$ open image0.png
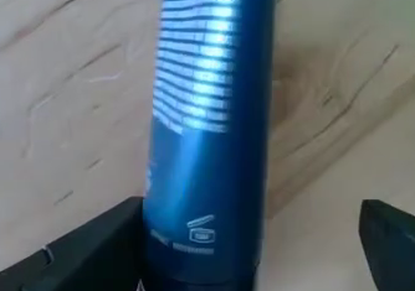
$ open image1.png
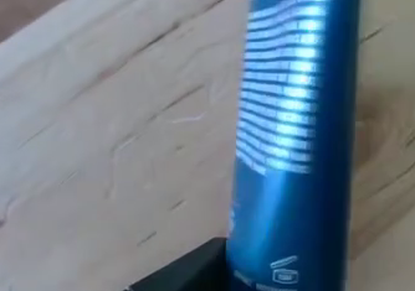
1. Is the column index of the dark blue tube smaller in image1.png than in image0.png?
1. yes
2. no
2
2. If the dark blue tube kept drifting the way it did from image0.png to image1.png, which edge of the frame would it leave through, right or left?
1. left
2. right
2
